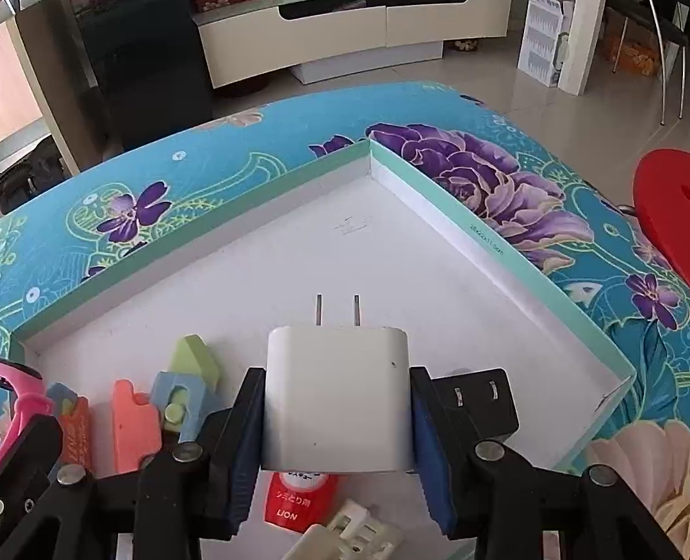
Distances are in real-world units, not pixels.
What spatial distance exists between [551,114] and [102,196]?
1.443 meters

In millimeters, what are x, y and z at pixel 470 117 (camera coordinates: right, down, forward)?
(123, -158, 347)

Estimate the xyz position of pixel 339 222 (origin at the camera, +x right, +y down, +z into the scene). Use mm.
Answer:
(-4, -38, 261)

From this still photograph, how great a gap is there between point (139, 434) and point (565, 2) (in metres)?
1.699

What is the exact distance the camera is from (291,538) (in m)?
0.148

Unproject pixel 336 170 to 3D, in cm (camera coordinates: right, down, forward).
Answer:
(-0.6, -7.7, 27.0)

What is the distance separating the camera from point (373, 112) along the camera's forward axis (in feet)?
1.135

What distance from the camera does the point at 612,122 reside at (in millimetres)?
1215

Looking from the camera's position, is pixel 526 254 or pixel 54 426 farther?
pixel 526 254

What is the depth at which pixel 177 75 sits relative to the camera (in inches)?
39.35

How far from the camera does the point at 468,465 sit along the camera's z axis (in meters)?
0.074

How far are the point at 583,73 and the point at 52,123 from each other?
181.8 cm

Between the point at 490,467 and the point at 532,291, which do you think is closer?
the point at 490,467

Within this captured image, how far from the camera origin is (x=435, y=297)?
221 mm

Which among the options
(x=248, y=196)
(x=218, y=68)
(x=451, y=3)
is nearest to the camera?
(x=248, y=196)

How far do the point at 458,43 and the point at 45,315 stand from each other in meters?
1.827

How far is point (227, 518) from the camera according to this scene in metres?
0.062

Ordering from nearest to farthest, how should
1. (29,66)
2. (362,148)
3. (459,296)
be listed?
(459,296)
(362,148)
(29,66)

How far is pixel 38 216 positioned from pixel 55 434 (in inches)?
11.36

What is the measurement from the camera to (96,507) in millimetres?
59

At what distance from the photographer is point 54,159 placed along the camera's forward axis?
972 mm

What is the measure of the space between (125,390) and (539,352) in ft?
0.724
